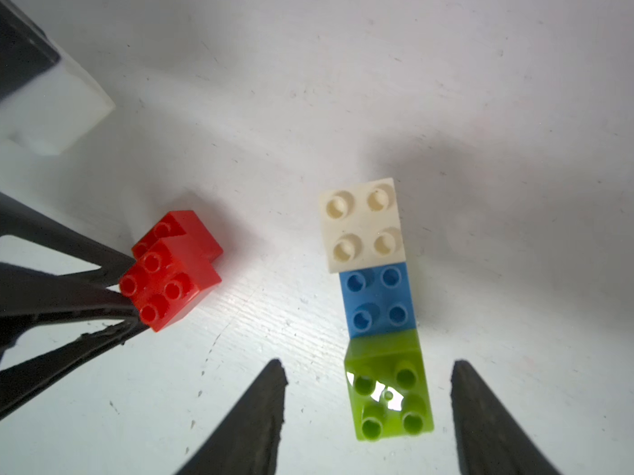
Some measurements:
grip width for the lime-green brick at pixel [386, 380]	0.030 m.
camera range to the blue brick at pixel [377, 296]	0.138 m.
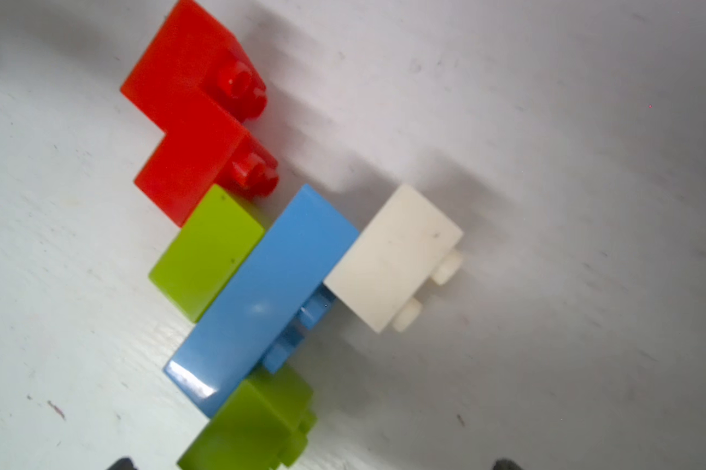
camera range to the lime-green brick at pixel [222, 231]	0.103 m.
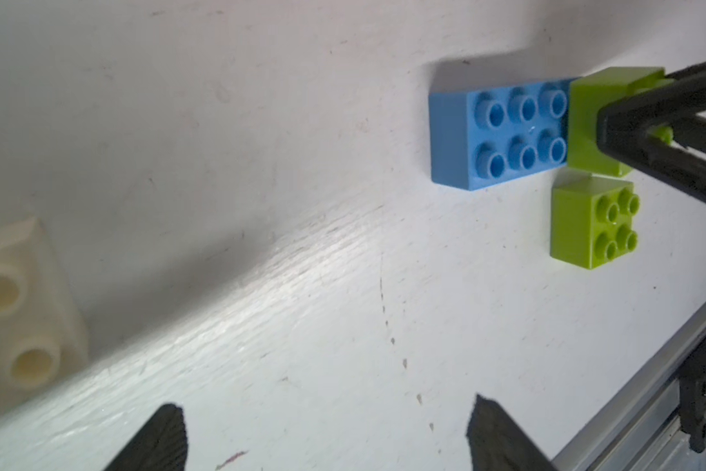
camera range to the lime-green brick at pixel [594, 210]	0.187 m.
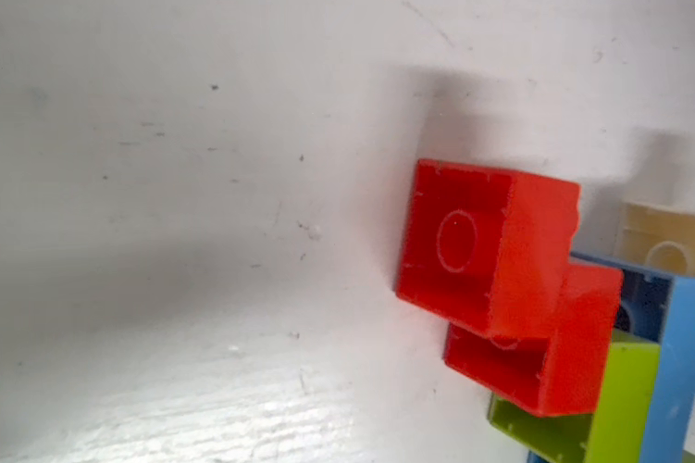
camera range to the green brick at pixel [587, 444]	0.144 m.
